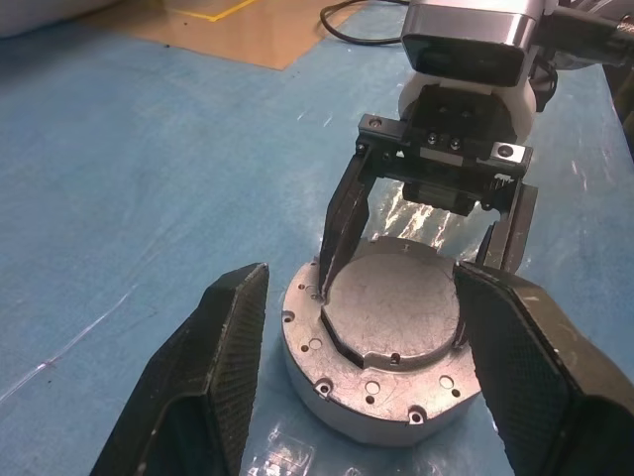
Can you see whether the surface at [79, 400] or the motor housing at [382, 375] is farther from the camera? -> surface at [79, 400]
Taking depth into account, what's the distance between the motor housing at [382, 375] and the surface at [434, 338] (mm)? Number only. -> 25
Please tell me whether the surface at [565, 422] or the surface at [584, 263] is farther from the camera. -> surface at [584, 263]
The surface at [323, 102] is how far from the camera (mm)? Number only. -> 390
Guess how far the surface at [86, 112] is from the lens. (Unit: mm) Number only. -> 360
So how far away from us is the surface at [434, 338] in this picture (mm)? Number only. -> 154
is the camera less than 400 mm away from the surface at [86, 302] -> Yep.
